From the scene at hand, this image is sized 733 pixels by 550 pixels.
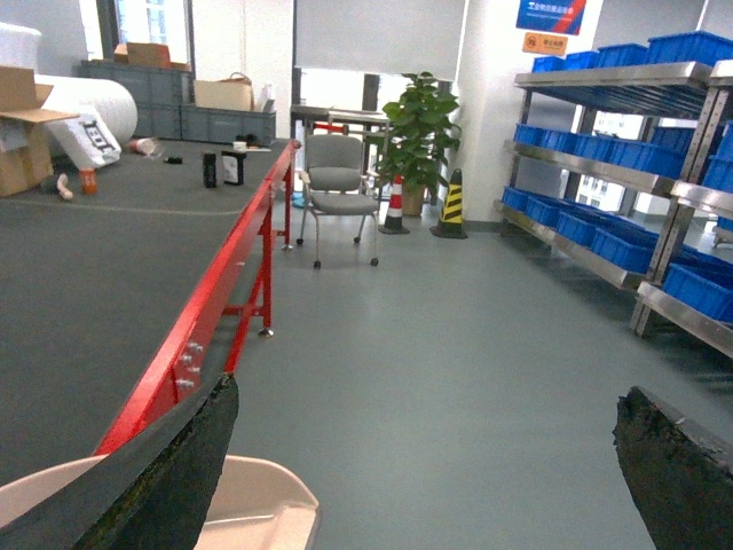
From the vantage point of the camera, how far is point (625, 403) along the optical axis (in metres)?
0.095

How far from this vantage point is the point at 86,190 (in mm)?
1572

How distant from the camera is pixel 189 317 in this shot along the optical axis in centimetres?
81.7

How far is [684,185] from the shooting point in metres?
2.360

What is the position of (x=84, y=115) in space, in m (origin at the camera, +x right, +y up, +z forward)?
(-1.235, 0.724, 1.964)

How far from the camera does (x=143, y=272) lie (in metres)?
1.022

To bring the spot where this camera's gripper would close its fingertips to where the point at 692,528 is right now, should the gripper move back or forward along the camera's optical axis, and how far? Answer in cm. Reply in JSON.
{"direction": "back", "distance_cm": 2.4}

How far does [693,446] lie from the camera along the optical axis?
7.7cm

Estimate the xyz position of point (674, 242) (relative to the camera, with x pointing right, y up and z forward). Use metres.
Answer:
(1.691, 0.236, 2.578)

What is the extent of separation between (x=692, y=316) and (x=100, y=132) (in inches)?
114.94

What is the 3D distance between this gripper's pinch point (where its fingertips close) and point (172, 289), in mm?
952

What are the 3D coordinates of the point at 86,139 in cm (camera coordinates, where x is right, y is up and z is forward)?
(-119.0, 60.3, 190.8)

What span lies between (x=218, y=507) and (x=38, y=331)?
687mm

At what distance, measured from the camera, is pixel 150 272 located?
3.365ft

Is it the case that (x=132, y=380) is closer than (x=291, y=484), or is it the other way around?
(x=291, y=484)

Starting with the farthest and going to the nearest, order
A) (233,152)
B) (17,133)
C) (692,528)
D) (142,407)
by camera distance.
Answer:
(233,152) > (17,133) > (142,407) > (692,528)

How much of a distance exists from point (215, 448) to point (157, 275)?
102.0cm

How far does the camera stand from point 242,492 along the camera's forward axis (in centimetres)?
26.3

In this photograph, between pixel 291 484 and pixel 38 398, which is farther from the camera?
pixel 38 398

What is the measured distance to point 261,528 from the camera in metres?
0.254

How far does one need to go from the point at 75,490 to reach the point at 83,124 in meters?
2.309

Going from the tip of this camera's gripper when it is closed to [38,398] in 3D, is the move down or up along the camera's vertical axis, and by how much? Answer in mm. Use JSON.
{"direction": "down", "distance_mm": 129}

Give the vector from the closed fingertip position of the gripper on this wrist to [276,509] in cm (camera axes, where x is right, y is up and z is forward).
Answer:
(-6.4, -10.5, 16.0)

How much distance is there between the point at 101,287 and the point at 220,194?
894mm

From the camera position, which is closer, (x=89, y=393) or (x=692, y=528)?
(x=692, y=528)

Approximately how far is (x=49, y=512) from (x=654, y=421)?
9.8cm

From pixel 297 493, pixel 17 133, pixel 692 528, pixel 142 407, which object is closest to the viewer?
pixel 692 528
